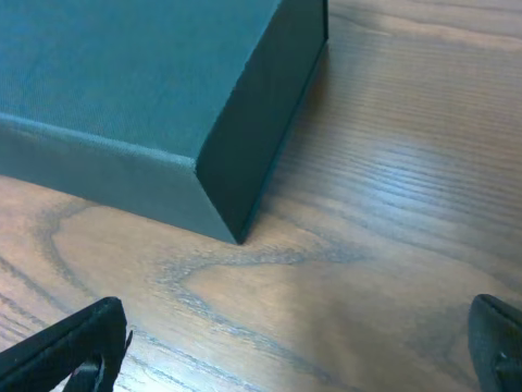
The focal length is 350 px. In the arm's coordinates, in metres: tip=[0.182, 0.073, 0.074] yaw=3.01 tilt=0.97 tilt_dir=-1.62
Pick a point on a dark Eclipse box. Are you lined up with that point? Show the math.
Dark Eclipse box: at (124, 99)
Where the gripper would land, going straight down: (312, 359)
Error right in the picture ≈ -0.074 m
Error up in the picture ≈ 0.093 m
Picture right, in the arm's axes = (cos(yaw), sin(yaw)) = (cos(3.01), sin(3.01)) = (-0.991, 0.131)
Picture up, in the arm's axes = (-sin(yaw), cos(yaw)) = (-0.131, -0.991)
Move = error right × picture right + error up × picture up = -0.074 × (-0.991, 0.131) + 0.093 × (-0.131, -0.991) = (0.061, -0.102) m
New position = tip + move = (0.182, 0.073) + (0.061, -0.102) = (0.243, -0.029) m
Length of the move = √(0.061² + (-0.102)²) = 0.119 m
Lined up (within 0.02 m)? 0.119 ≥ 0.02, so no
